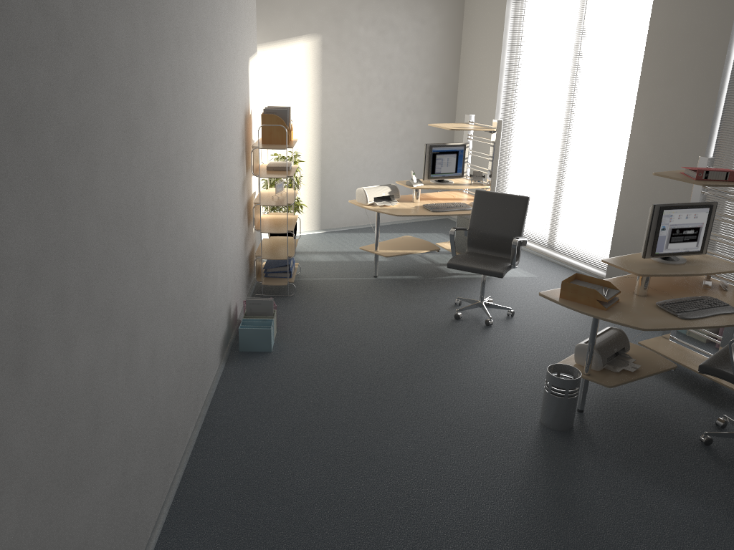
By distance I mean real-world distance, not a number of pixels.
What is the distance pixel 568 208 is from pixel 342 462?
4.46 metres

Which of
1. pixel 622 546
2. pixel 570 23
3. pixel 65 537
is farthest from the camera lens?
pixel 570 23

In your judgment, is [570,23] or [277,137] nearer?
[277,137]

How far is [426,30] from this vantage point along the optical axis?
25.6 ft

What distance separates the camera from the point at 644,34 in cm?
599

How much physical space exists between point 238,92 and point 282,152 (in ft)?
7.54

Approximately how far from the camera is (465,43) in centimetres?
803

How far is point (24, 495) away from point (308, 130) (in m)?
6.16

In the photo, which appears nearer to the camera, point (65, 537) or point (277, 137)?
point (65, 537)

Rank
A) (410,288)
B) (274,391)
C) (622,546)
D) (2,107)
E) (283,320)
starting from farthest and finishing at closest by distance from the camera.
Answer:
(410,288), (283,320), (274,391), (622,546), (2,107)

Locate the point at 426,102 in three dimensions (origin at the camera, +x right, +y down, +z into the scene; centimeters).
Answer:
(77, -221, 813)

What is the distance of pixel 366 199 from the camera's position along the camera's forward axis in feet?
20.6

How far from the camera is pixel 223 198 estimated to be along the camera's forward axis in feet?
15.1

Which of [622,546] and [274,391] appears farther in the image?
[274,391]

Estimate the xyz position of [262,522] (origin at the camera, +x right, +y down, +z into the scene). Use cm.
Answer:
(-52, 123, 314)

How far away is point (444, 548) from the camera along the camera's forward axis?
302cm

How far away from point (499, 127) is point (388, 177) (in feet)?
6.81

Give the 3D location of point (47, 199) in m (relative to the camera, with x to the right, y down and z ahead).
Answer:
(-0.95, -0.22, 1.89)

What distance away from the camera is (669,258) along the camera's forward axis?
14.6 ft

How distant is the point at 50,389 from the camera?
1.93m

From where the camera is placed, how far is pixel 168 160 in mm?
3152

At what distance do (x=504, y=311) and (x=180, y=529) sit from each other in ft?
11.7

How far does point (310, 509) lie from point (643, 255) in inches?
109
